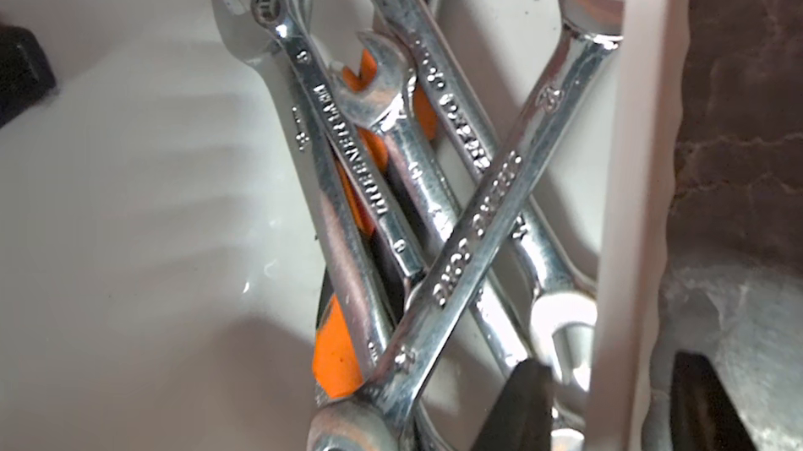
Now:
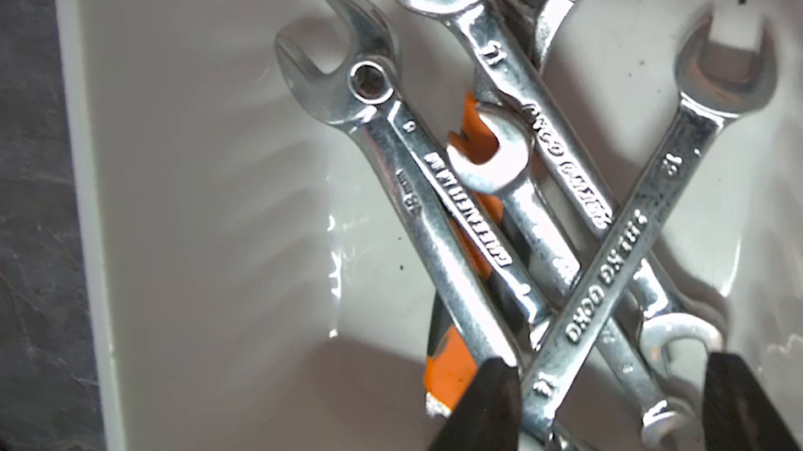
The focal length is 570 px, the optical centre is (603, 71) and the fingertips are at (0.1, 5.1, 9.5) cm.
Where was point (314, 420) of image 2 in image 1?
[207, 400]
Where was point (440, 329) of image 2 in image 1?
[326, 298]
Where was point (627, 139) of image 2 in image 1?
[523, 84]
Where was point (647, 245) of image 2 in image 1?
[523, 192]
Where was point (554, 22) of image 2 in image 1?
out of view
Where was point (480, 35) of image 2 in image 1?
out of view
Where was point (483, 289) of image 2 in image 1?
[364, 246]
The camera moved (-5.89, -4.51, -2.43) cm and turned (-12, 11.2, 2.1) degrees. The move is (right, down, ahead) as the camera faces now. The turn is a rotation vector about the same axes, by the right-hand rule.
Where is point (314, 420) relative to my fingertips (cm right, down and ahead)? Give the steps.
Match in image 1: (207, 400)
Lens distortion: small
With the camera's turn undone = (207, 400) rotated by (12, -11.2, -2.1) degrees = (81, 311)
Disparity in x = 81 - 314 = -233 px
Pixels from centre = 81 - 603 = -522 px
Depth = (focal length · move right - pixels from centre · move ahead) / disparity = (570 · (-5.89) - (-522) · (-2.43)) / (-233) = (-3357.3 - 1268.46) / (-233) = -4625.76 / (-233) = 19.9 cm
Right of the camera ≈ -10.1 cm
Down from the camera ≈ 11.4 cm
Offset = (right, down, depth) - fingertips = (-10.1, 11.4, 19.9) - (0.1, 5.1, 9.5) = (-10.2, 6.3, 10.4) cm
Between the fingers? no
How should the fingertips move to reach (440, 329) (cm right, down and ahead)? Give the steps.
Match in image 1: (326, 298)
Lens distortion: small
With the camera's turn undone = (326, 298) rotated by (12, -11.2, -2.1) degrees = (203, 199)
Disparity in x = 203 - 440 = -237 px
Pixels from centre = 203 - 603 = -400 px
Depth = (focal length · move right - pixels from centre · move ahead) / disparity = (570 · (-5.89) - (-400) · (-2.43)) / (-237) = (-3357.3 - 972) / (-237) = -4329.3 / (-237) = 18.3 cm
Right of the camera ≈ -5.2 cm
Down from the camera ≈ 7.8 cm
Offset = (right, down, depth) - fingertips = (-5.2, 7.8, 18.3) - (0.1, 5.1, 9.5) = (-5.3, 2.7, 8.8) cm
Between the fingers? no
